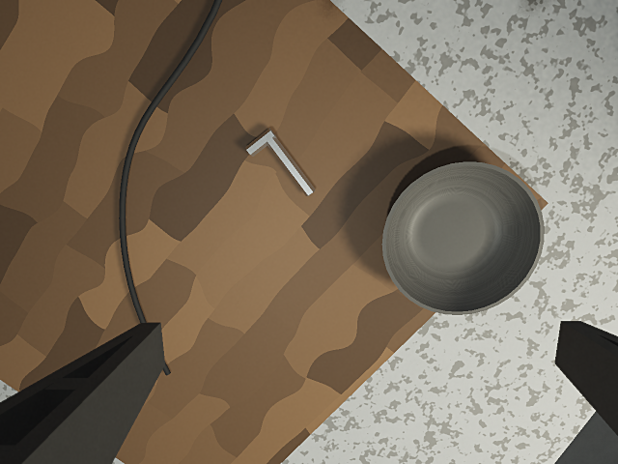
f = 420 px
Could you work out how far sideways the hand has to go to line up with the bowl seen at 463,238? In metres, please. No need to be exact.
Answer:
right 0.12 metres
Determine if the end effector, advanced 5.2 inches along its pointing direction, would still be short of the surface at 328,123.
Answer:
yep
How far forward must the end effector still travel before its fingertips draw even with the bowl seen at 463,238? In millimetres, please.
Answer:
256 millimetres
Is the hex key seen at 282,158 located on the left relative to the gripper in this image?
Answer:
yep
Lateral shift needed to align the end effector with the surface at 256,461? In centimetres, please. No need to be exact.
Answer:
left 7 centimetres
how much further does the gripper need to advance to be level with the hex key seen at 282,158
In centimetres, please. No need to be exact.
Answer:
25 centimetres
